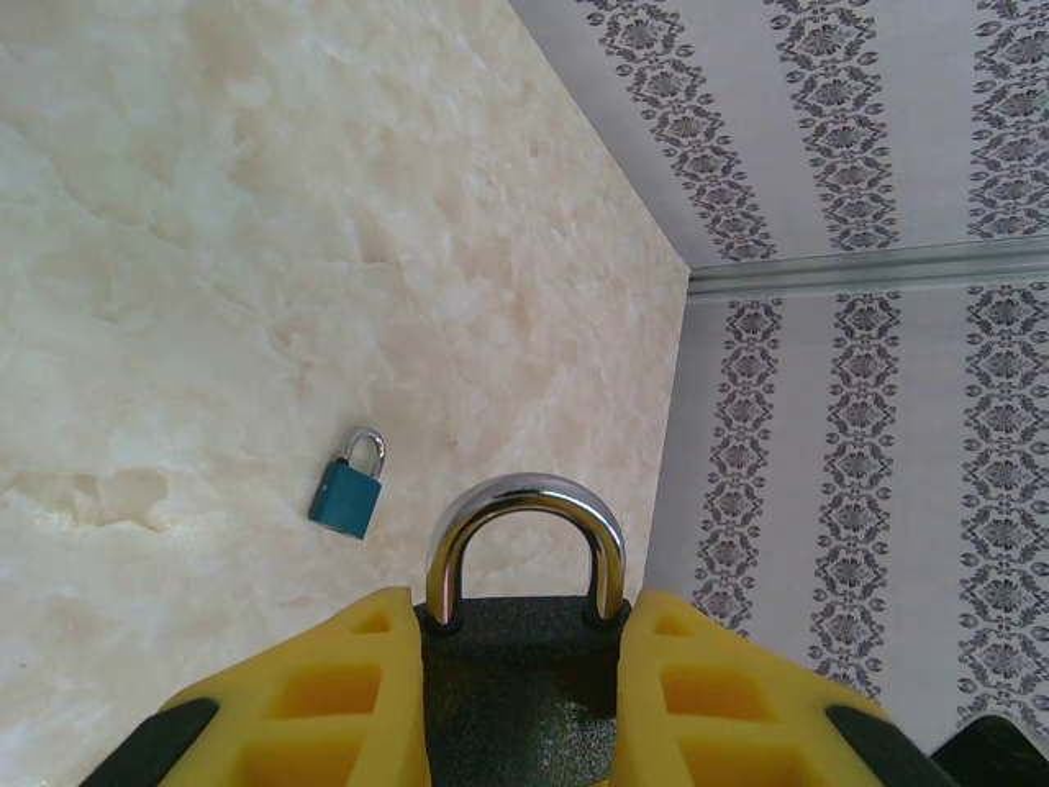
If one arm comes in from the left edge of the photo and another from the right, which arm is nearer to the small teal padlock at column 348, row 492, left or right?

left

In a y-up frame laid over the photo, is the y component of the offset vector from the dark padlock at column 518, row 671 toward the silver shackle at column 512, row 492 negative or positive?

positive

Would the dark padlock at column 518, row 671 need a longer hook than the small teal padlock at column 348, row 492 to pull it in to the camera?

no

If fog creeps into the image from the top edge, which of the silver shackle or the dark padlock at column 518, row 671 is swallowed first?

the silver shackle

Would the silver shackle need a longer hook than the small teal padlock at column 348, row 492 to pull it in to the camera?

no

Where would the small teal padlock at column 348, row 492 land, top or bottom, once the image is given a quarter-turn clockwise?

top

